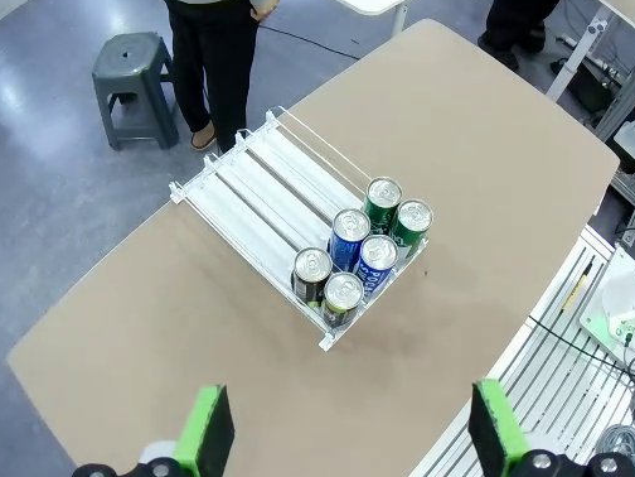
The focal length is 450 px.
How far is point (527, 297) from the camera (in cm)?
76.0
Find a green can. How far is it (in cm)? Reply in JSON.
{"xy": [384, 194], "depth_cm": 64.1}
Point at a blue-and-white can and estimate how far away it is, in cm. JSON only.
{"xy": [379, 251], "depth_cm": 60.2}
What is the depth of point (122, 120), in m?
1.816
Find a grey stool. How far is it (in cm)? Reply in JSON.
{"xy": [127, 72], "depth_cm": 146.4}
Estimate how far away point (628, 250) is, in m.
1.866
